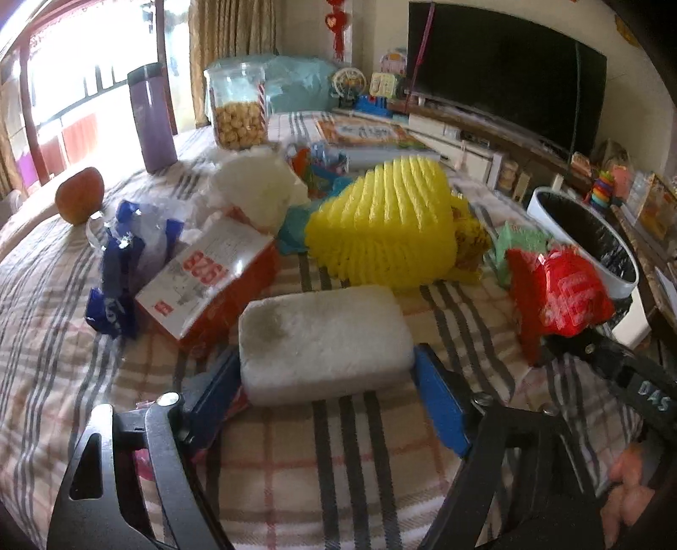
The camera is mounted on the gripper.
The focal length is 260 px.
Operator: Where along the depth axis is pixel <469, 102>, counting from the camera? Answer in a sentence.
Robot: The z-distance from the camera to pixel <469, 102> is 107.5 centimetres.
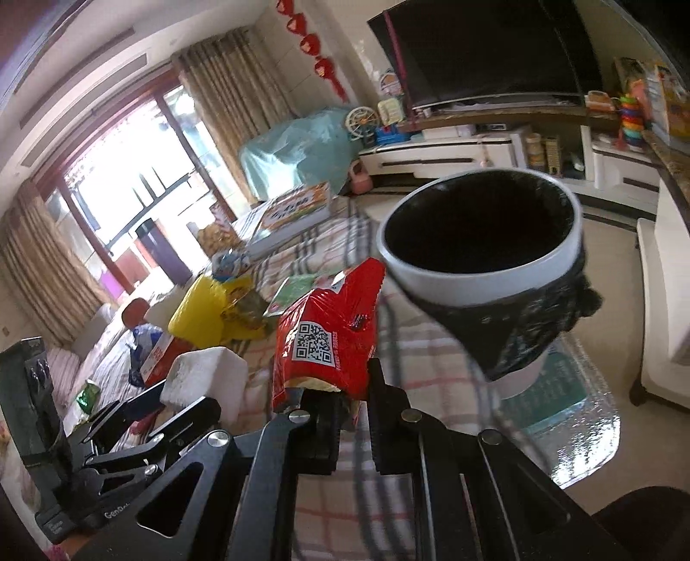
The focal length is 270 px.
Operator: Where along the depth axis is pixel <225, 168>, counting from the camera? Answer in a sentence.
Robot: The z-distance from the camera to pixel <225, 168> is 218.3 centimetres.
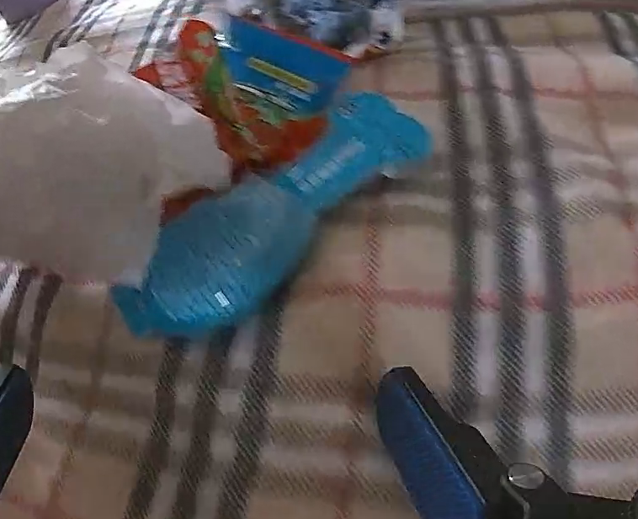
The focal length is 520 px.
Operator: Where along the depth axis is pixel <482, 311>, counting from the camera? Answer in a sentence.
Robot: The z-distance from the camera to pixel <482, 311> is 13.2 centimetres.
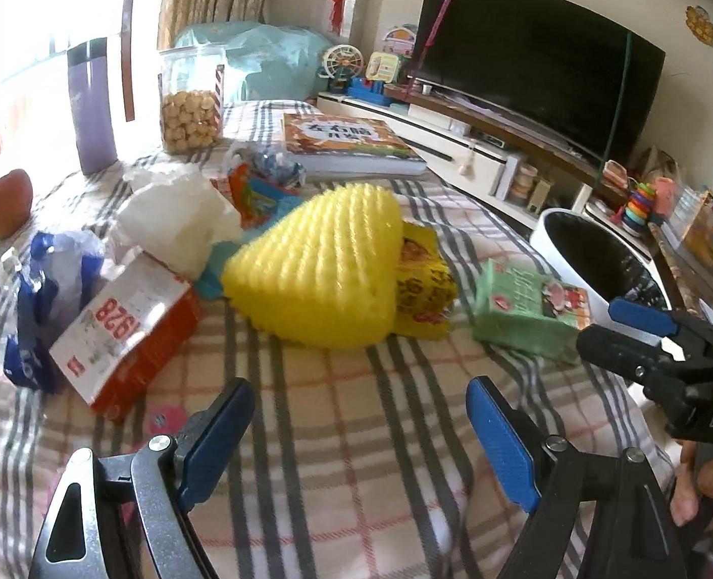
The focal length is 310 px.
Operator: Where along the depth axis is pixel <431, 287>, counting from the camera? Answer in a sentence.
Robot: The z-distance from the camera to pixel <431, 287> is 15.8 centimetres.
